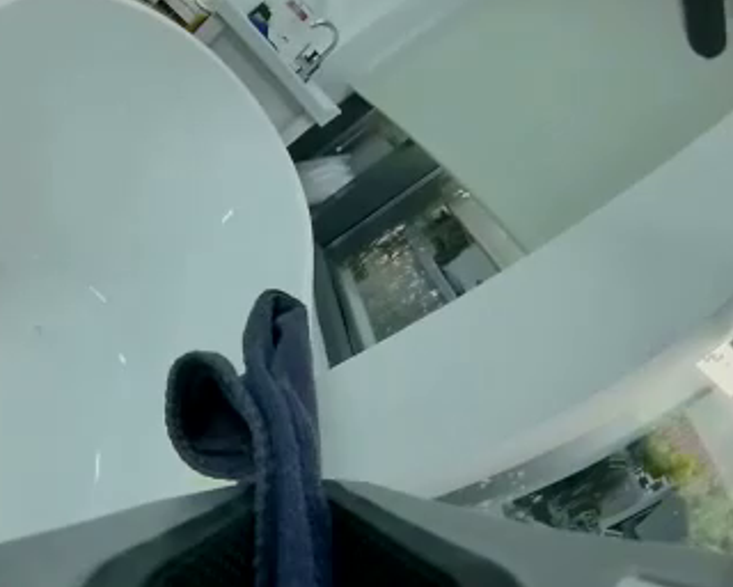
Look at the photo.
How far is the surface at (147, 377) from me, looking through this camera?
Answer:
0.627m or so.
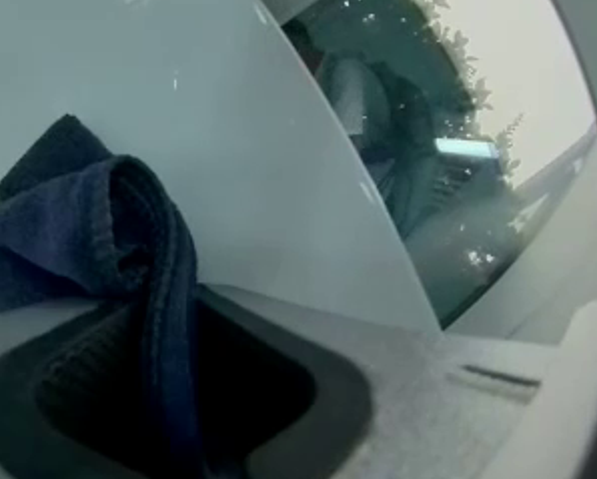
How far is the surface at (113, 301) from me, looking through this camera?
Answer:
0.087m or so.
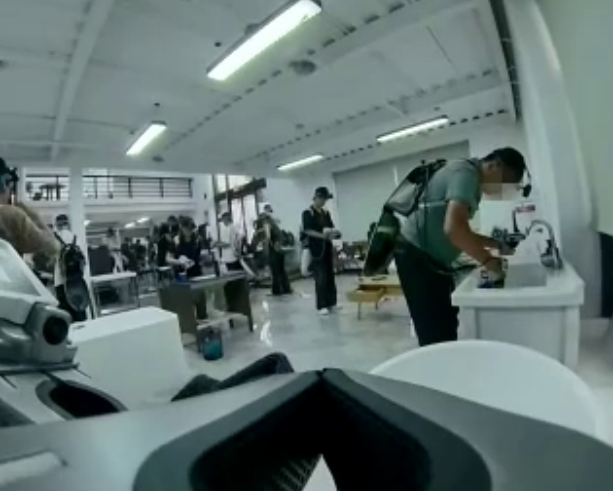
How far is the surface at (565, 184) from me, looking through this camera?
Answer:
1.301m or so.
